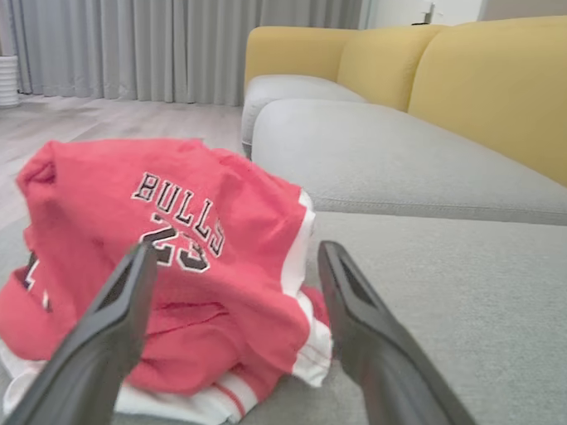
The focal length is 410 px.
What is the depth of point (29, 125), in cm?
250.3
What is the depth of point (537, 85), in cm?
91.4
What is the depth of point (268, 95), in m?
1.808
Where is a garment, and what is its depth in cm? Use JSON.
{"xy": [169, 273], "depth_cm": 19.3}
